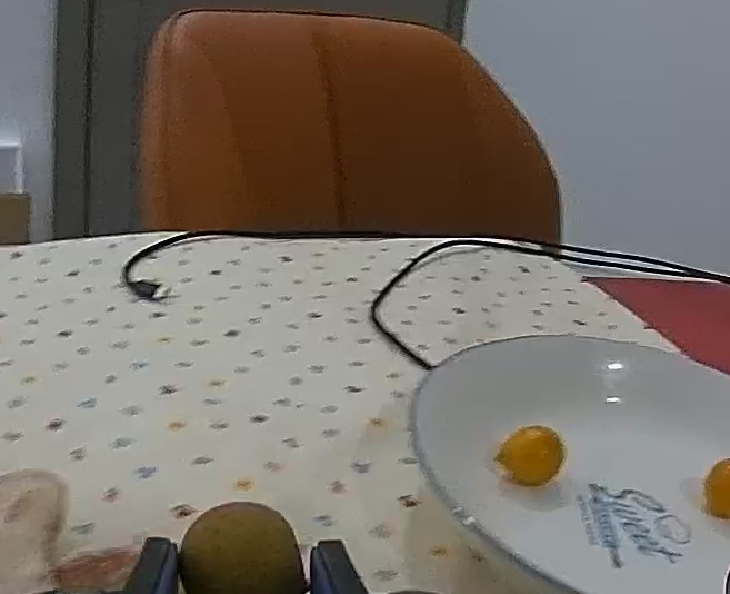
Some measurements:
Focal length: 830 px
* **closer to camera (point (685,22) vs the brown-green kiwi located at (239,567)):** the brown-green kiwi located at (239,567)
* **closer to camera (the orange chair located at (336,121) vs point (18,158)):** the orange chair located at (336,121)
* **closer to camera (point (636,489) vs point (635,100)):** point (636,489)
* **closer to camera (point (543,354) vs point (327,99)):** point (543,354)
